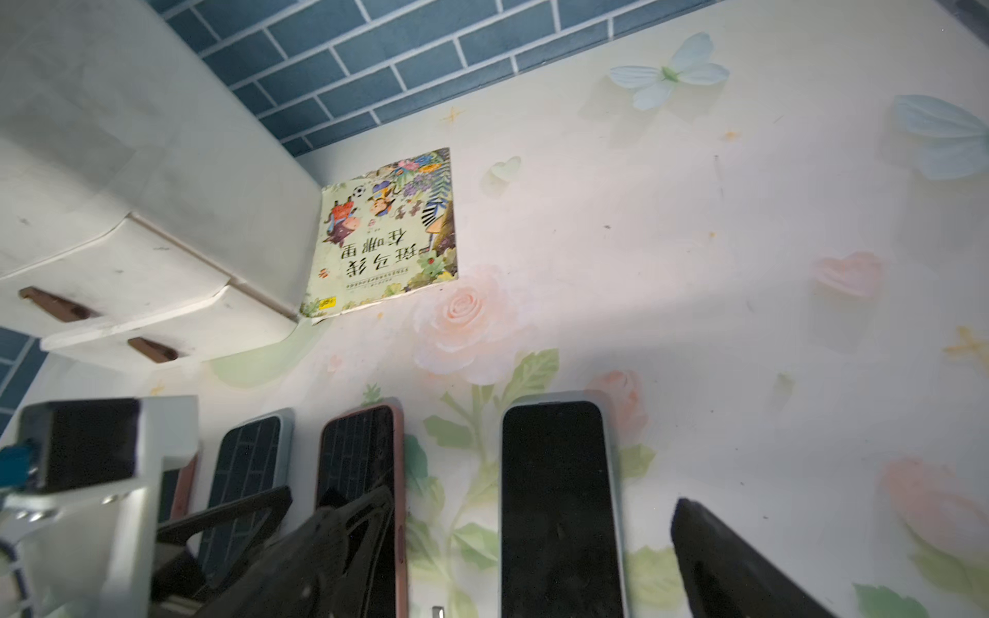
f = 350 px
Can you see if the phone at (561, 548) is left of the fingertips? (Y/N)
N

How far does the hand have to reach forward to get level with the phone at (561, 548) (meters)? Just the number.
0.069

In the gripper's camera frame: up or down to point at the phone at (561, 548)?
down

